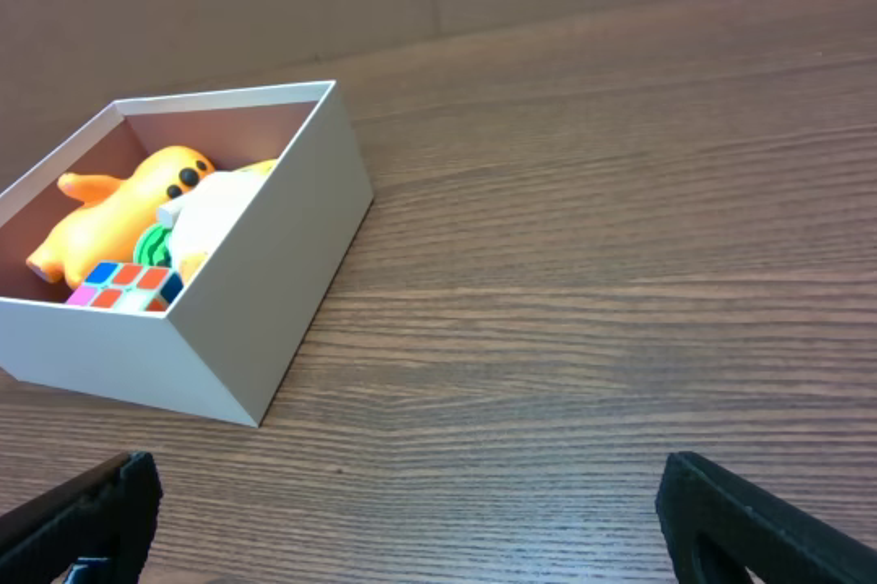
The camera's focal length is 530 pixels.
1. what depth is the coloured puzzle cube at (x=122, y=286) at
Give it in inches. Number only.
11
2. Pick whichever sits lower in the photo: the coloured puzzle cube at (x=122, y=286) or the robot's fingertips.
the robot's fingertips
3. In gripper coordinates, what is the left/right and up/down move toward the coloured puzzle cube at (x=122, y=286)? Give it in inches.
left 6; down 2
